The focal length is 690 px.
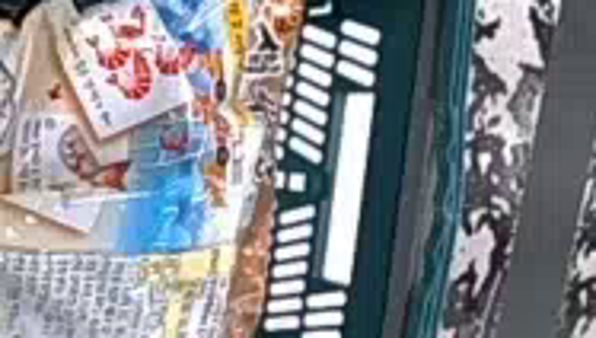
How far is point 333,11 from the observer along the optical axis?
37.9 cm

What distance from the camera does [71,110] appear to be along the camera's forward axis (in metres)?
0.252

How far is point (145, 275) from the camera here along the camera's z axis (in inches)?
9.94

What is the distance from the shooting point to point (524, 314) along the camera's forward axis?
218.9 cm

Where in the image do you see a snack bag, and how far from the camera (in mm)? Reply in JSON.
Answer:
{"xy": [176, 227], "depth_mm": 258}

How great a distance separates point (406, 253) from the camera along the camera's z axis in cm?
32.4

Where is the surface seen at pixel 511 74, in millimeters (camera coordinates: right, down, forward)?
(554, -246, 2011)

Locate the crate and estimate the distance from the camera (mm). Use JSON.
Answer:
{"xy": [447, 164], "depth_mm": 333}

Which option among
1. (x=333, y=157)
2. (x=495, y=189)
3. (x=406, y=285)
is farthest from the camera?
(x=495, y=189)

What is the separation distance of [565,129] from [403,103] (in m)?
2.011

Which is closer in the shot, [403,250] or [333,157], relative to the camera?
[403,250]

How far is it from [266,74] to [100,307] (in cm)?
11.4

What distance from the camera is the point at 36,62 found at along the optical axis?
0.251m

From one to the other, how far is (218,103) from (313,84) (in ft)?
0.431

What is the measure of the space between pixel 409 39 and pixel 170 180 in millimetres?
149

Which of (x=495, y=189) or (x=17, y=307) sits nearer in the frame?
(x=17, y=307)

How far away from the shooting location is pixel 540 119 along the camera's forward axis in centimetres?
212.3

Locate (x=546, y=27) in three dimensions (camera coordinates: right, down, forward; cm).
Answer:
(66.3, -38.3, 209.0)

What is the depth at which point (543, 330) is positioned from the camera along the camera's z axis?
227.1cm
